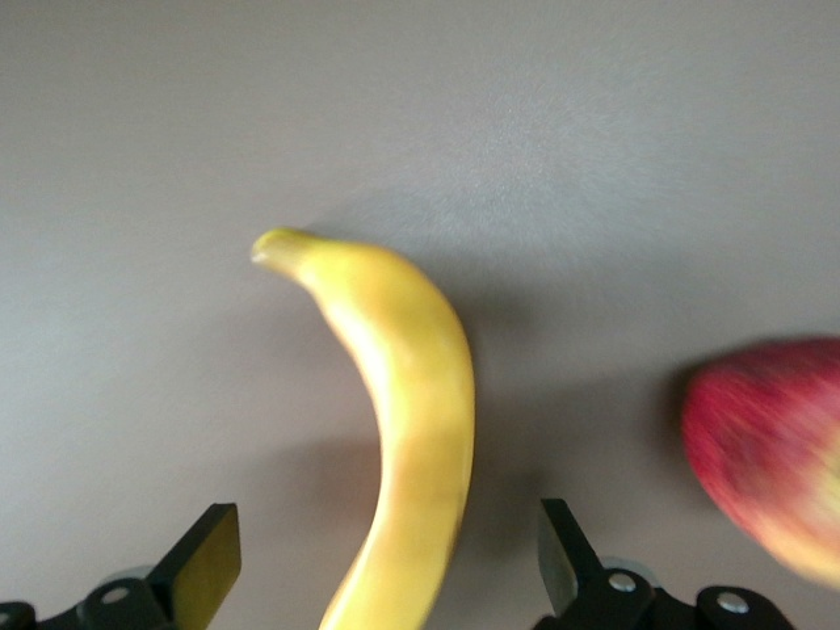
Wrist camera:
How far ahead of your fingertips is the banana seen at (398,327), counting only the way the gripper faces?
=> 12 millimeters
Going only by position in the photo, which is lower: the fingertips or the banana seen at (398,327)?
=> The fingertips
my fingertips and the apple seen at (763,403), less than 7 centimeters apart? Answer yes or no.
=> No
